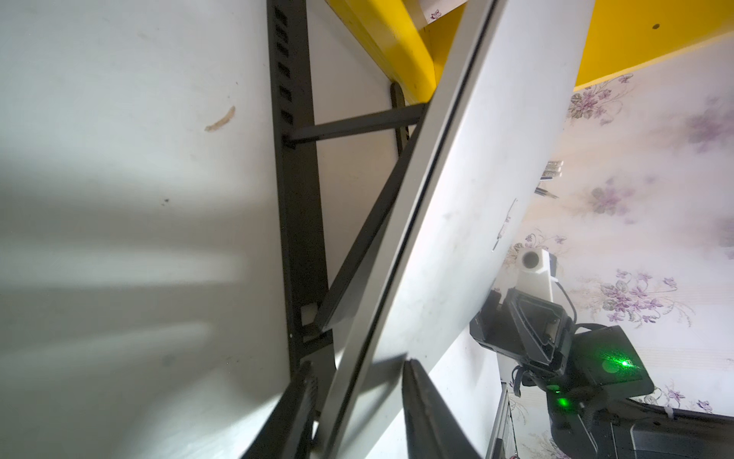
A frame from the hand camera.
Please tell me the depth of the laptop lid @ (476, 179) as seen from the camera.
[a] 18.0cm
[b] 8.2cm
[b]

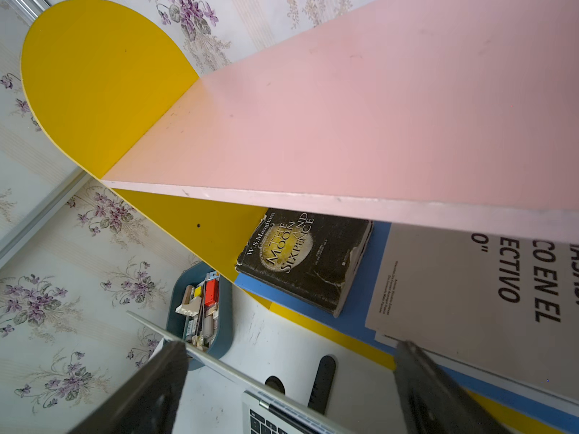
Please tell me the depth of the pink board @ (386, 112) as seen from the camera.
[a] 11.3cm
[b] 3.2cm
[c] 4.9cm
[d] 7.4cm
[a]

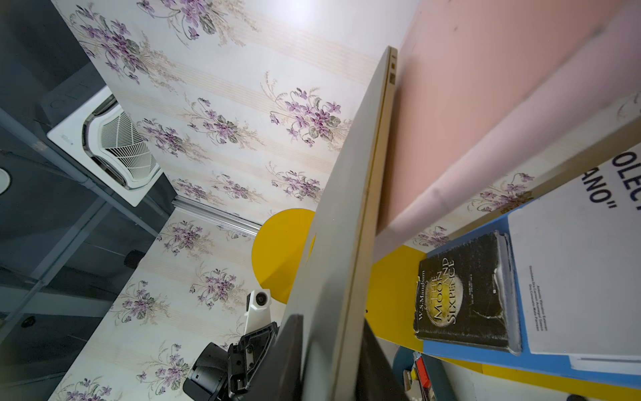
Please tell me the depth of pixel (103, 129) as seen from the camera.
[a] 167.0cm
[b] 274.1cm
[a]

